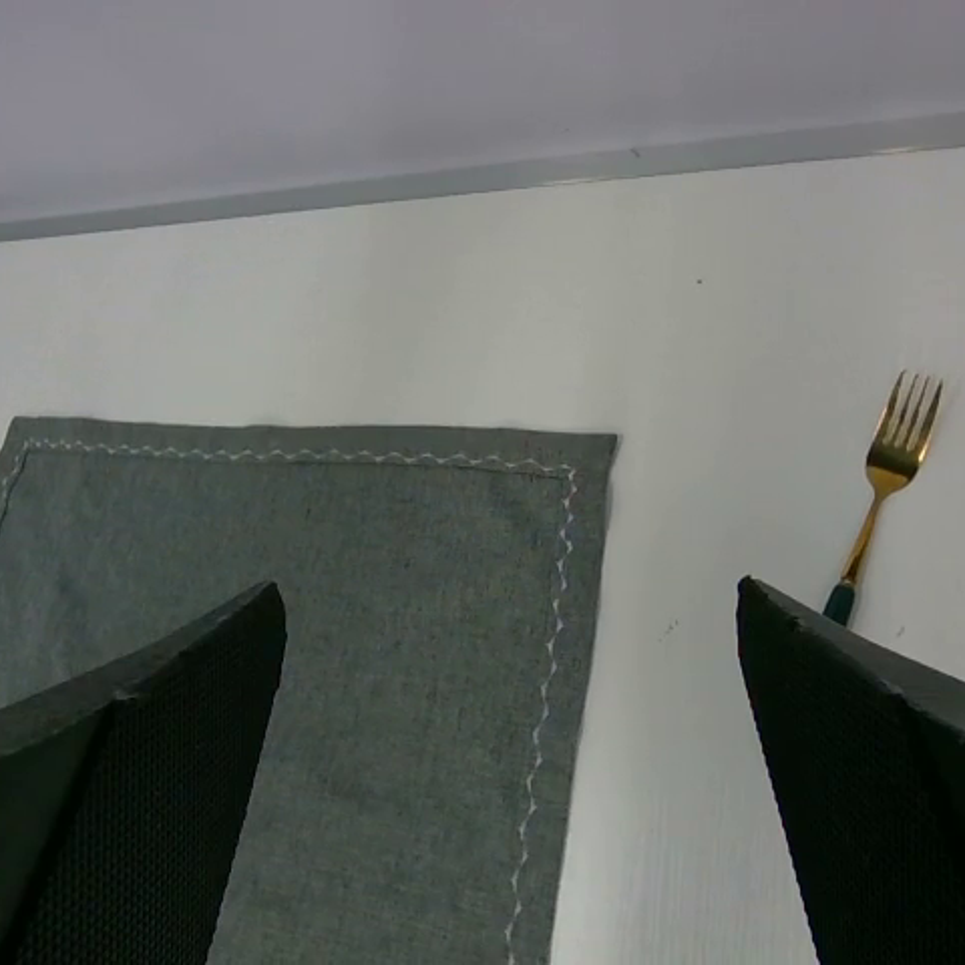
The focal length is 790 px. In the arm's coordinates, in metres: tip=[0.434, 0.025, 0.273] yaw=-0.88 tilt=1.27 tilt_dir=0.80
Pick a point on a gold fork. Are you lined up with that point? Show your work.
Gold fork: at (903, 437)
Going straight down, the gripper lands at: (690, 718)
Gap right in the picture ≈ 0.116 m
Gap up in the picture ≈ 0.127 m
Picture right, in the arm's axes = (cos(yaw), sin(yaw)) = (cos(-0.88), sin(-0.88)) = (0.637, -0.771)
Picture up, in the arm's axes = (-sin(yaw), cos(yaw)) = (0.771, 0.637)
Move = gap right * picture right + gap up * picture up = 0.116 * (0.637, -0.771) + 0.127 * (0.771, 0.637) = (0.172, -0.009) m
New position = tip + move = (0.434, 0.025) + (0.172, -0.009) = (0.606, 0.016) m
Length of the move = sqrt(0.172^2 + (-0.009)^2) = 0.172 m
Lined up (within 0.02 m)? 0.172 >= 0.02, so no
